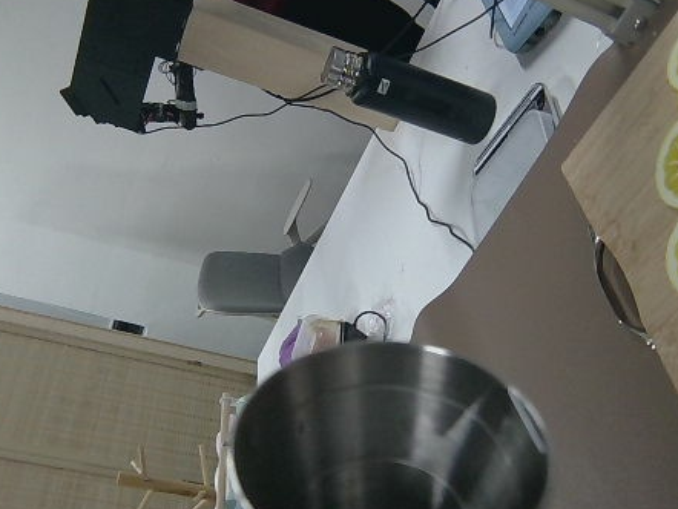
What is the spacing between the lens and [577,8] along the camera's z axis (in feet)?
1.660

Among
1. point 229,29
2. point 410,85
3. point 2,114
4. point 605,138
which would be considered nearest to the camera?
point 605,138

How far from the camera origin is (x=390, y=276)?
111.3cm

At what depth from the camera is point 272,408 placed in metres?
0.195

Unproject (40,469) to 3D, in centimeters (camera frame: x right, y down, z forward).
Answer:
(-77.9, 56.3, 184.6)

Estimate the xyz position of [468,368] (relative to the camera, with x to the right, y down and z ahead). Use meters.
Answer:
(0.035, 0.031, 0.195)

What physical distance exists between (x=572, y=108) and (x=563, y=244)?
11.5cm

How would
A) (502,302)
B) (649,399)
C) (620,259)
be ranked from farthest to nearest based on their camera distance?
(502,302), (620,259), (649,399)

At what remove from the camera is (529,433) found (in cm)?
17.6

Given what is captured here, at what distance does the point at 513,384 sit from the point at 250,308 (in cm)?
144.0

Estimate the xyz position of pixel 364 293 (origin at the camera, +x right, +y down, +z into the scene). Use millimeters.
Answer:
(42, 66, 1198)

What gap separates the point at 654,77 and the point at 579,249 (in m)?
0.130

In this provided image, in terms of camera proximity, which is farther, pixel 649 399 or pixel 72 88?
pixel 72 88

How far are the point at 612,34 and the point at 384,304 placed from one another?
651 millimetres

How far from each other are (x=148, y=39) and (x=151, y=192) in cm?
168.5

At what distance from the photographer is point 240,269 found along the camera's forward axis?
7.027ft

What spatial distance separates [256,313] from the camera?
77.41 inches

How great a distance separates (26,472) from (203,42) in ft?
4.194

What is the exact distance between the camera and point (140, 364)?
2213 millimetres

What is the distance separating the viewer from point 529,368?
54.9 cm

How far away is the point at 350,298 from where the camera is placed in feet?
4.121

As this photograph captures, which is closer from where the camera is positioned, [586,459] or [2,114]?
[586,459]

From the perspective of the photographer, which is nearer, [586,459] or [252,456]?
[252,456]
